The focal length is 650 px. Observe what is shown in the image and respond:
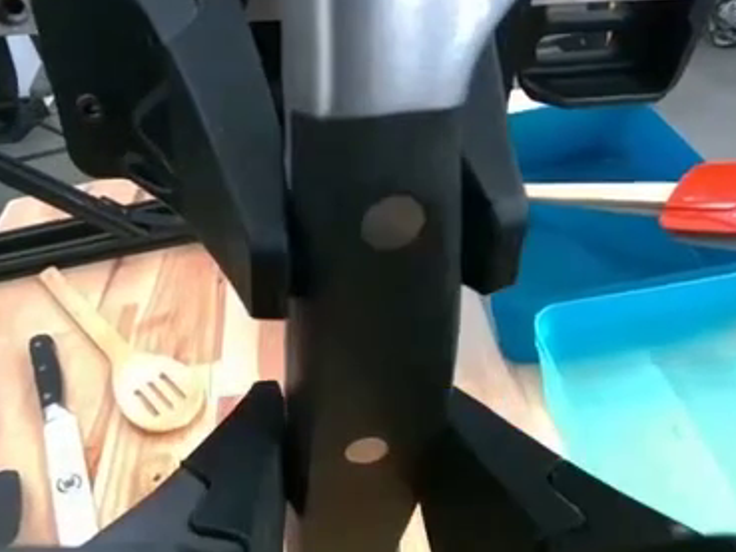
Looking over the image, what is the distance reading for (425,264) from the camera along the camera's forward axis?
0.237 ft

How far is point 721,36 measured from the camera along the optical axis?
2.70 meters

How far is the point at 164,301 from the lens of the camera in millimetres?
593

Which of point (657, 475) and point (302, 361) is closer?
point (302, 361)

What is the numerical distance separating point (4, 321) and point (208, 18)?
0.63m

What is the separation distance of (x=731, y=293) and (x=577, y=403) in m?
0.12

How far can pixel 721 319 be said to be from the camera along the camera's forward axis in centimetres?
44.1

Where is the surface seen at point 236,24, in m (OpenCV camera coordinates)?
(-0.016, -0.031, 0.078)

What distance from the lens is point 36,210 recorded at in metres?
0.76

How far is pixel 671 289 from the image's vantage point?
0.42m

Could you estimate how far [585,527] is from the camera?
0.205 ft

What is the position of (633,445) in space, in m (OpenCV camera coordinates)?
(0.160, 0.104, 0.411)

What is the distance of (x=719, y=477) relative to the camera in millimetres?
388

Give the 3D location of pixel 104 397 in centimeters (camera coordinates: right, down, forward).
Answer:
(-21.5, 9.9, 50.5)

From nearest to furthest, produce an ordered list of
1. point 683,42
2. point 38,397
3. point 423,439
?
point 423,439, point 683,42, point 38,397

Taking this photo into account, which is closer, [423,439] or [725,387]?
[423,439]

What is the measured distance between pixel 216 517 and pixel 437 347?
0.03m

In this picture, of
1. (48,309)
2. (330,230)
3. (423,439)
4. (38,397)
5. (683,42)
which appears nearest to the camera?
(330,230)

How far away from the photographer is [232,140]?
0.07 meters

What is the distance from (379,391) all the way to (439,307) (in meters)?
0.01

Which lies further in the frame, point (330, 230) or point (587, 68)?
point (587, 68)

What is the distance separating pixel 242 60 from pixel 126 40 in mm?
41
